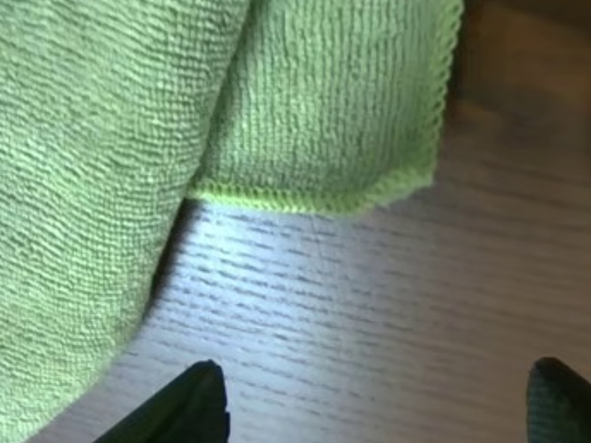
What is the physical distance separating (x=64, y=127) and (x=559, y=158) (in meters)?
0.105

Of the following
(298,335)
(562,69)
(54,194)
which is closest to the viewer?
(562,69)

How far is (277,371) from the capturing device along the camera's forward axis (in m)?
0.156

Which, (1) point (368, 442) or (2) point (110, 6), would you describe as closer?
(2) point (110, 6)

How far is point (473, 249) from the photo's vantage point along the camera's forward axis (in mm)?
127

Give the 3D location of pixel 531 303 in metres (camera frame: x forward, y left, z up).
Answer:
(0.129, -0.057, -0.020)

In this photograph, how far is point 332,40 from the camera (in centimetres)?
11.3

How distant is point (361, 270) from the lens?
137 mm

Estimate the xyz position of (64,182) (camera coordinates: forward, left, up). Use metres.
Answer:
(0.126, 0.049, 0.008)

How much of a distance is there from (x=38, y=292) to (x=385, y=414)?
0.093 meters

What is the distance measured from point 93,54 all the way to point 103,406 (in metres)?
0.109

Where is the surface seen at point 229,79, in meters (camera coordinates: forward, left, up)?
(0.121, 0.014, 0.030)

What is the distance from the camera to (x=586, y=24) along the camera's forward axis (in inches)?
4.00

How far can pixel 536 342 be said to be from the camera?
0.438 feet

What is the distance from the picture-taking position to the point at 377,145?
0.120 meters

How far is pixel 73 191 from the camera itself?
12.6 centimetres

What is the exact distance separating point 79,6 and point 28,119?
0.092 feet

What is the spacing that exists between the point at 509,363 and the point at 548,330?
14 millimetres

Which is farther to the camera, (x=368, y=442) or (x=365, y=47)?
(x=368, y=442)

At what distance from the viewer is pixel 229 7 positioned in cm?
10.4

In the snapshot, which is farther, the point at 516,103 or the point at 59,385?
the point at 59,385

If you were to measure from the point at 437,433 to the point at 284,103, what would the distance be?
0.099m

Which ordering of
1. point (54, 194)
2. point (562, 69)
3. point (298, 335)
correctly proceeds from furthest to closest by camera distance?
1. point (298, 335)
2. point (54, 194)
3. point (562, 69)
